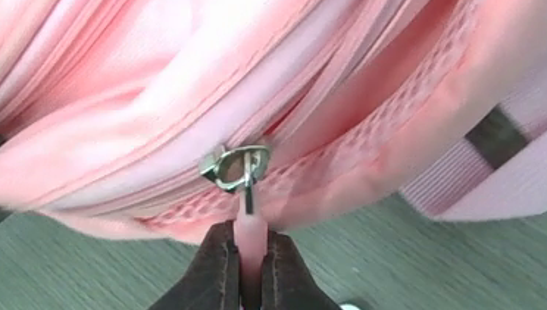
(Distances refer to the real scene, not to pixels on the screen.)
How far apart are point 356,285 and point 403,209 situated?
1.26 inches

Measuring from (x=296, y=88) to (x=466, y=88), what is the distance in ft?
0.116

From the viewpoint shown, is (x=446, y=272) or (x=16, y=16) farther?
(x=446, y=272)

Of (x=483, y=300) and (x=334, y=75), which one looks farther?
(x=483, y=300)

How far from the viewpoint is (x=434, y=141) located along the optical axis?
13.2cm

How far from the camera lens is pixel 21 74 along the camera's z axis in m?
0.139

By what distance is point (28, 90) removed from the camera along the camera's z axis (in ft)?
0.463

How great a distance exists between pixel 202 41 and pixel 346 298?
135 millimetres

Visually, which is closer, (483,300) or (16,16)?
(16,16)

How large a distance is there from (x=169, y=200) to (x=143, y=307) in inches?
5.53

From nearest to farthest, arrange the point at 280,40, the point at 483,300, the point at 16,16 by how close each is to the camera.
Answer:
the point at 280,40
the point at 16,16
the point at 483,300

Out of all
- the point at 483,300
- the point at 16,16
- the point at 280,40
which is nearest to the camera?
the point at 280,40

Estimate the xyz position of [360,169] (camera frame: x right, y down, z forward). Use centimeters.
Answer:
(1.8, 0.3, 13.3)

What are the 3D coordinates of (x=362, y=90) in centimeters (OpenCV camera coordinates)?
(1.8, -1.3, 12.7)

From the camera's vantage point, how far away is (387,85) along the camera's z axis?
129 millimetres

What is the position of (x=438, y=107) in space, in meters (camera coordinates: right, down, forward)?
(0.033, -0.009, 0.127)

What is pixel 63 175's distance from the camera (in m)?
0.129

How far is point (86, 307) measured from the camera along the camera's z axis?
0.900 ft

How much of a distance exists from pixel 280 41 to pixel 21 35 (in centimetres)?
6.0

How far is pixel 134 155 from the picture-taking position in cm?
12.0

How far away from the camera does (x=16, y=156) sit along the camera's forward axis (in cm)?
13.5

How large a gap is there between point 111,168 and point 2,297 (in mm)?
209

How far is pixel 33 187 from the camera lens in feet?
0.440
